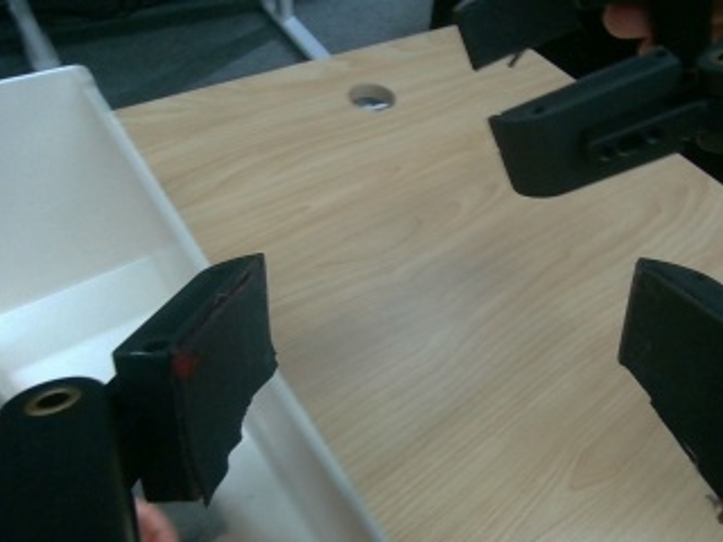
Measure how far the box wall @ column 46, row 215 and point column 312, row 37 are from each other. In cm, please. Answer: 155.9 cm.
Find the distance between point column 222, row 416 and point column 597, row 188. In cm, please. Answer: 46.8 cm.
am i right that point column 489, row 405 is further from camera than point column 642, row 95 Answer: Yes.
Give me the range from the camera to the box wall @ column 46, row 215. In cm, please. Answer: 30.3 cm.
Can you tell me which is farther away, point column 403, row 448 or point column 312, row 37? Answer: Point column 312, row 37.
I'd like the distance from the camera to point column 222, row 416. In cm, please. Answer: 8.1 cm.
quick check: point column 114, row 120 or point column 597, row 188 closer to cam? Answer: Point column 114, row 120.
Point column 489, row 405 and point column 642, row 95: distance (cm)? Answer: 25.6 cm.
